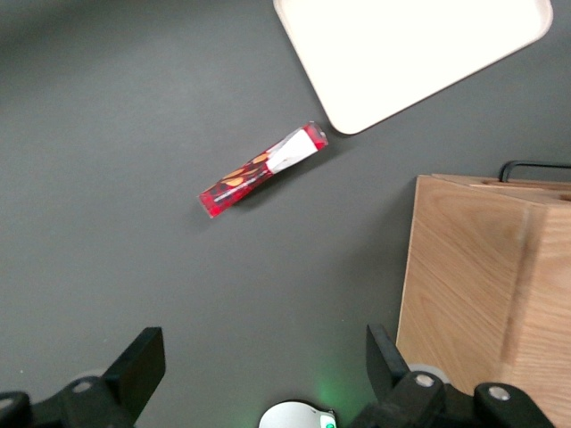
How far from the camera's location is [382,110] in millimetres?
581

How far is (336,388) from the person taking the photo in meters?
0.71

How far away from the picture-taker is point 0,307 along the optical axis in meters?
0.69

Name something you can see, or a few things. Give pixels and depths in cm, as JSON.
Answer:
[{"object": "box", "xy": [263, 169], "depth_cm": 50.6}]

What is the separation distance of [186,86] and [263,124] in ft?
0.48

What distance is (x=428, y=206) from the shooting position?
1.793 feet

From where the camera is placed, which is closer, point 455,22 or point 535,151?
point 455,22

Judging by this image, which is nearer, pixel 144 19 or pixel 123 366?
pixel 123 366

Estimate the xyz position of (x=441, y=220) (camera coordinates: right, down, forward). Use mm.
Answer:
(221, 3, 498)

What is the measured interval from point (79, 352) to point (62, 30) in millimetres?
611

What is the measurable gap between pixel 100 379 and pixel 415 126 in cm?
59.3

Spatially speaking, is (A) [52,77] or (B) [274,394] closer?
(A) [52,77]

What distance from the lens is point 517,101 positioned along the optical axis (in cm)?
57.3

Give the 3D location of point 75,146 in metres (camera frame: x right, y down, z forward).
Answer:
(-0.382, -0.129, 0.617)

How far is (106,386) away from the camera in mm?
106

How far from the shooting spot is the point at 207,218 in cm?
63.9

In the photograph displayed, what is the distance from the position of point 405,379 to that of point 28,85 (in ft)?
2.44

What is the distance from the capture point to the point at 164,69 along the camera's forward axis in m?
0.58
